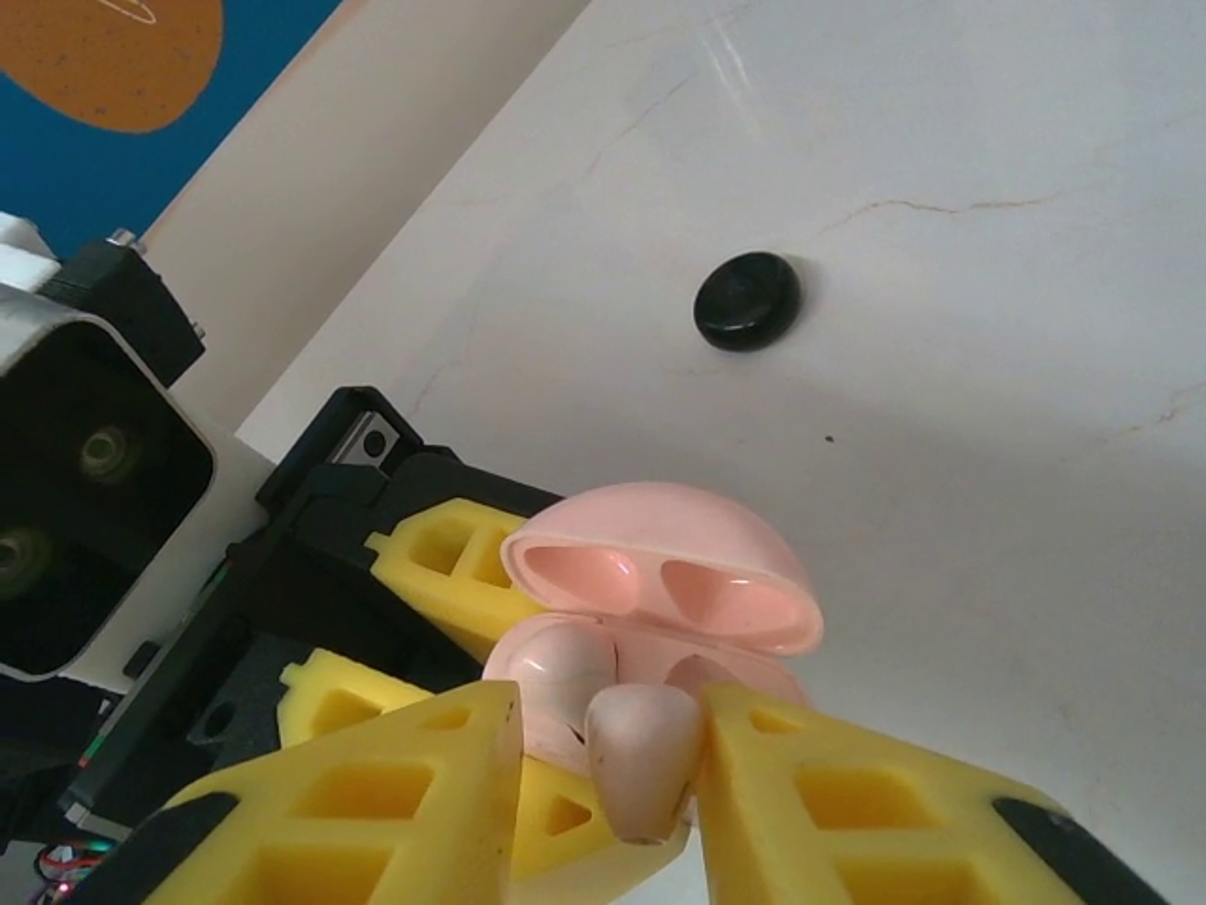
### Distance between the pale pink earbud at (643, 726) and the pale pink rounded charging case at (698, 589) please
Looks like 1.2 in.

